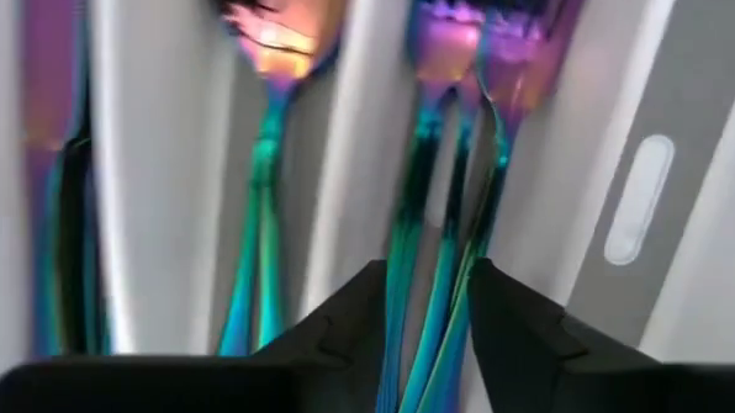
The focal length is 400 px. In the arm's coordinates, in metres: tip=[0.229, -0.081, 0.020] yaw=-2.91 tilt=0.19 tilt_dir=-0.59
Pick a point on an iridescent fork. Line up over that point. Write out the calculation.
Iridescent fork: pixel (286, 28)
Going straight down, the gripper lands at: (430, 256)
Error right in the image ≈ -0.040 m
Error up in the image ≈ 0.066 m
Image right, in the arm's axes = (cos(yaw), sin(yaw)) = (cos(-2.91), sin(-2.91)) = (-0.973, -0.230)
Image up, in the arm's axes = (-sin(yaw), cos(yaw)) = (0.230, -0.973)
Move = error right × image right + error up × image up = -0.040 × (-0.973, -0.230) + 0.066 × (0.230, -0.973) = (0.054, -0.055) m
New position = tip + move = (0.229, -0.081) + (0.054, -0.055) = (0.283, -0.136) m
Length of the move = √(0.054² + (-0.055)²) = 0.077 m
Lined up before moving (within 0.02 m)? 0.077 ≥ 0.02, so no
